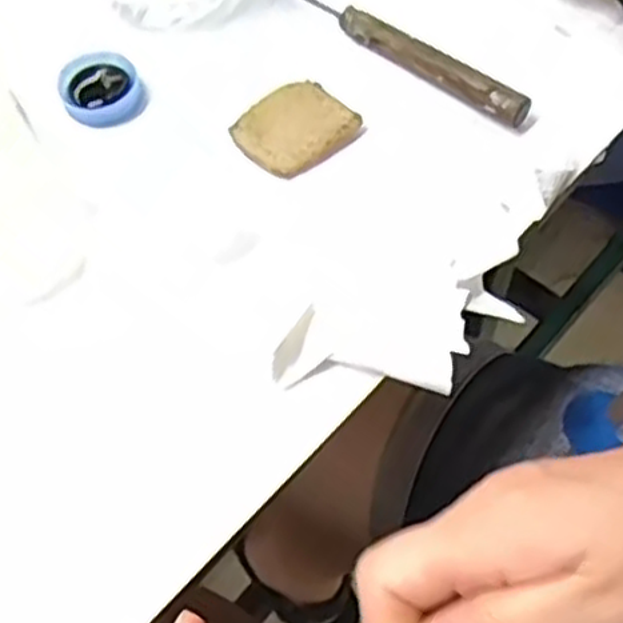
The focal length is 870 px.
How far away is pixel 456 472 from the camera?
39.6cm

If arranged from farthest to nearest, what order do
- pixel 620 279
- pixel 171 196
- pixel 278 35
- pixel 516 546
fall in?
pixel 620 279
pixel 278 35
pixel 171 196
pixel 516 546

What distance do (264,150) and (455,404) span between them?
153 millimetres

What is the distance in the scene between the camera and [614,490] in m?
0.206

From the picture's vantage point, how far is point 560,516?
207 millimetres

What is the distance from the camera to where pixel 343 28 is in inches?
14.20

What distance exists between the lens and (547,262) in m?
1.173

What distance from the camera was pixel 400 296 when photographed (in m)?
0.290

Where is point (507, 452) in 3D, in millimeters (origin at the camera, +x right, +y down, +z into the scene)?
(91, 66, 398)

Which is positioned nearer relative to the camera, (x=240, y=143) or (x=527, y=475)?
(x=527, y=475)

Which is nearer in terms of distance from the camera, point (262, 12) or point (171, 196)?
point (171, 196)

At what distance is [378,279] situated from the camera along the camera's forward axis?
298 mm

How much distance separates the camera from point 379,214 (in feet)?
1.041

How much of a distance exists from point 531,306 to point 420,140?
728 mm

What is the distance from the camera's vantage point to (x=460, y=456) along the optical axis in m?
0.396

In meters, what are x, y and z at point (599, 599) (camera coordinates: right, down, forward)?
(0.068, 0.068, 0.198)

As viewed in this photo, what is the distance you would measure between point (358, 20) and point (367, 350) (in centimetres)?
14.6

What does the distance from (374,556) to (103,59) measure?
0.225 meters

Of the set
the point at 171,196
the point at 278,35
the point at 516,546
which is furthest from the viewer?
the point at 278,35

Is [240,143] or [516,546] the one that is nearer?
[516,546]

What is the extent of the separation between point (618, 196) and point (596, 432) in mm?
856

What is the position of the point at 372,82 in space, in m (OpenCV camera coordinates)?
(0.024, -0.090, 0.349)
